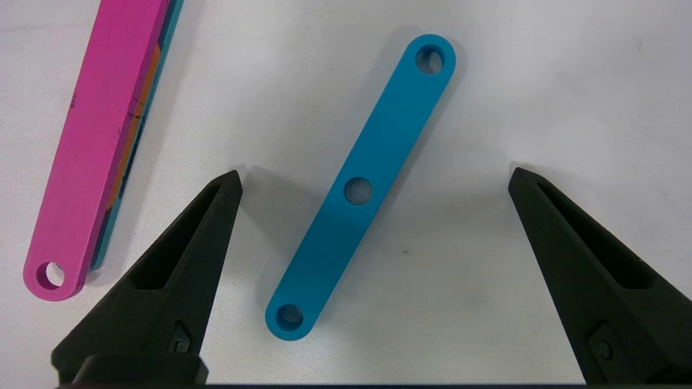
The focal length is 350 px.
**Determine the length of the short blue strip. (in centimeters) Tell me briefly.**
About 11.8 cm, I think.

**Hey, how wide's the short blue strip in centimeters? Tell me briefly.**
Close to 1.8 cm.

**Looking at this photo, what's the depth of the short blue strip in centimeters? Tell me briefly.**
Close to 12.6 cm.

